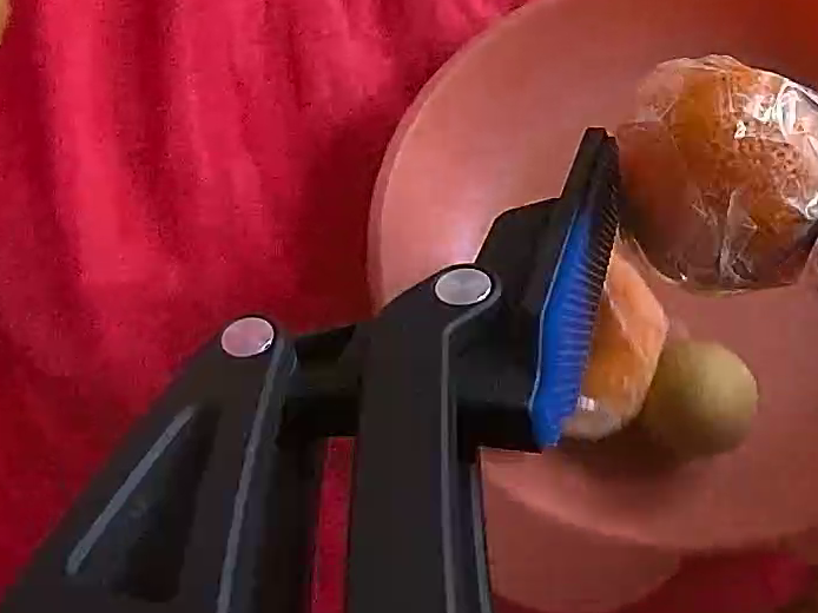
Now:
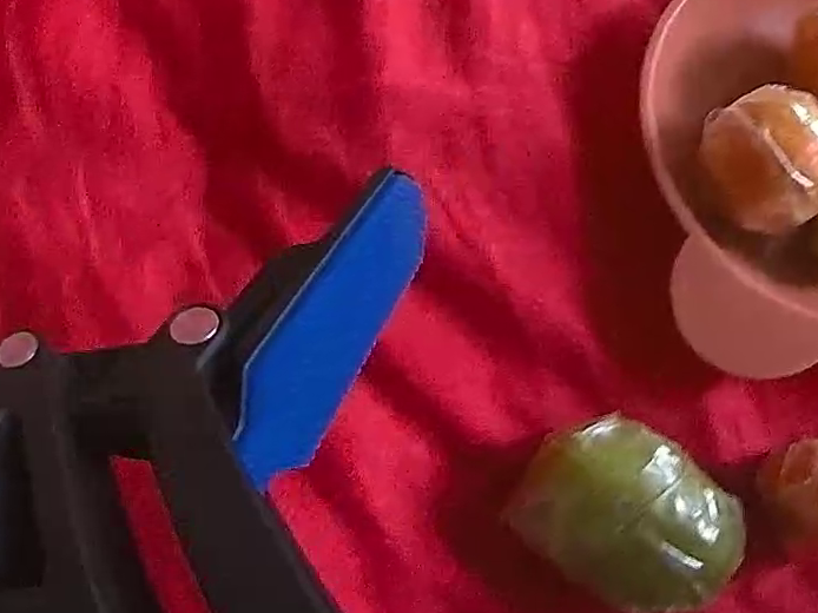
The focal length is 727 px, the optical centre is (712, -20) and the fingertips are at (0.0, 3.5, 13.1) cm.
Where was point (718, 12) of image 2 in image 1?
[485, 101]
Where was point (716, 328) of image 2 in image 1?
[517, 568]
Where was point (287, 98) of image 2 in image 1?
[10, 306]
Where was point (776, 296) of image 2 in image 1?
[589, 521]
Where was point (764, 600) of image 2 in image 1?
out of view
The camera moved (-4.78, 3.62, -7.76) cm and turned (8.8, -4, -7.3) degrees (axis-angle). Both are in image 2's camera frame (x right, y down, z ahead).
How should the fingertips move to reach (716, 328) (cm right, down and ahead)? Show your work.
Match in image 1: (517, 568)
Lens distortion: too large to triangulate
Estimated depth: about 16.7 cm
Right of the camera: about 0.1 cm
Down from the camera: about 8.7 cm
From the fingertips = (right, down, depth) - fingertips = (0.1, 8.7, 16.7) - (0.0, 3.5, 13.1) = (0.1, 5.2, 3.6) cm
Is that point where the fingertips would close? no
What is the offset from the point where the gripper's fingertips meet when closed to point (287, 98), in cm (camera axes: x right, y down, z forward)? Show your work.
Match in image 1: (10, 306)
Lens distortion: too large to triangulate
Estimated depth: about 17.3 cm
Right of the camera: about -11.7 cm
Down from the camera: about 3.3 cm
From the fingertips = (right, down, depth) - fingertips = (-11.7, 3.3, 17.3) - (0.0, 3.5, 13.1) = (-11.7, -0.2, 4.2) cm
Is that point where the fingertips would close? no
